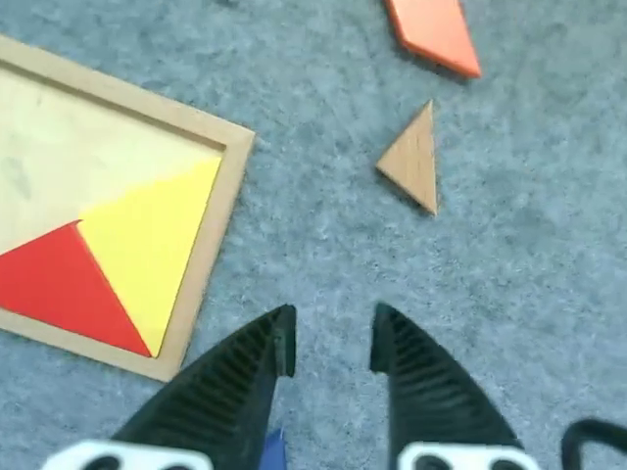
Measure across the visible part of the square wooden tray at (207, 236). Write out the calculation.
Actual size ≈ 12.0 cm
Edges: (45, 343), (129, 83)
Apparent size = √((129 − 45)² + (343 − 83)²) = 273 px
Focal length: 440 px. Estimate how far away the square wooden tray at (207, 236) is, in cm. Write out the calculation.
Depth = focal length × actual size ÷ apparent size = 440 × 12.0 ÷ 273 = 19.3 cm
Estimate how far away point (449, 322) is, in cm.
20.5
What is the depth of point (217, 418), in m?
0.083
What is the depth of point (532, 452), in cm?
21.9
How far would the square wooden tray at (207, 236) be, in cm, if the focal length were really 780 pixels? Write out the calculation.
Depth = focal length × actual size ÷ apparent size = 780 × 12.0 ÷ 273 = 34.3 cm
